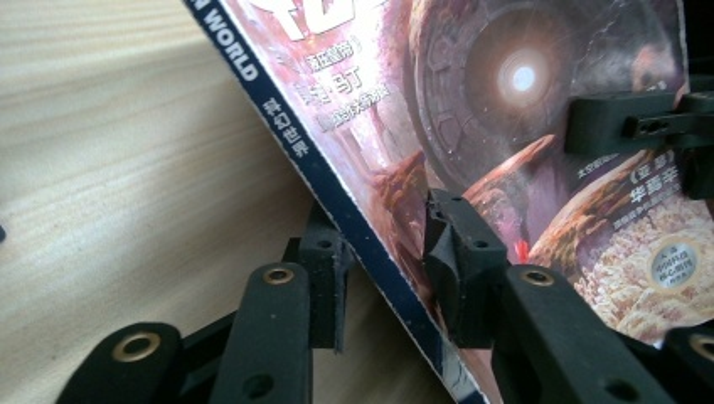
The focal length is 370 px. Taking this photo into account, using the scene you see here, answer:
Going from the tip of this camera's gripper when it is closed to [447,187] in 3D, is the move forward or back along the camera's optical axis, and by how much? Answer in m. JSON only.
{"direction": "forward", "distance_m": 0.030}

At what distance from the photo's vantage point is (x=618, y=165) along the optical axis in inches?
6.38

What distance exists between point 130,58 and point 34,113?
0.052m

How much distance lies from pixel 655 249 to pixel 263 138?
0.648 feet

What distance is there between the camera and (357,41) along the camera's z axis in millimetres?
120

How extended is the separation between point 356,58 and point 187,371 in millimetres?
100

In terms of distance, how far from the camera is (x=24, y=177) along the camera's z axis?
127mm

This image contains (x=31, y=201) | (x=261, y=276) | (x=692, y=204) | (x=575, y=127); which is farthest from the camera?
(x=692, y=204)

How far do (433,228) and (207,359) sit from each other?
0.060 metres

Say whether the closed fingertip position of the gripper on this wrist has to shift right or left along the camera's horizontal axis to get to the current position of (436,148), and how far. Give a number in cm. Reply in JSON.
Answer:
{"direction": "right", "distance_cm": 2.1}

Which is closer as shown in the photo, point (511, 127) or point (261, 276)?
point (261, 276)

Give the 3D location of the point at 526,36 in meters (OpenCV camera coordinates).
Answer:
(0.065, -0.064, 0.140)

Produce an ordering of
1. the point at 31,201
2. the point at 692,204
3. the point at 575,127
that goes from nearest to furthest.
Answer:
the point at 31,201, the point at 575,127, the point at 692,204

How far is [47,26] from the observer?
0.164 meters

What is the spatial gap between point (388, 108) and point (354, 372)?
0.331 ft

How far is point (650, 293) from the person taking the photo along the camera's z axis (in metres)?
0.174

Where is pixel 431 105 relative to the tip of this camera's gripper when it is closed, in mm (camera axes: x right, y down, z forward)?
(18, -43, 22)

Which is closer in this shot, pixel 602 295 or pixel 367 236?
pixel 367 236

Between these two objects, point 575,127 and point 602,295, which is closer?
point 575,127

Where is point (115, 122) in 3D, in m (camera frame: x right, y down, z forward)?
(-0.102, -0.034, 0.154)

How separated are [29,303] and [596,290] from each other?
22.2 cm

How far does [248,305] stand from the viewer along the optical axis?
0.063 meters

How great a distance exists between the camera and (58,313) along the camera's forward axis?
11.1cm

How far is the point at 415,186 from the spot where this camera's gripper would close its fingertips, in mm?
28

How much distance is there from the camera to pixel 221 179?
0.162 metres

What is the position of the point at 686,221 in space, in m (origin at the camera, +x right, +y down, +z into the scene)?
(0.157, 0.009, 0.172)

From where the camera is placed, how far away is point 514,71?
143 mm
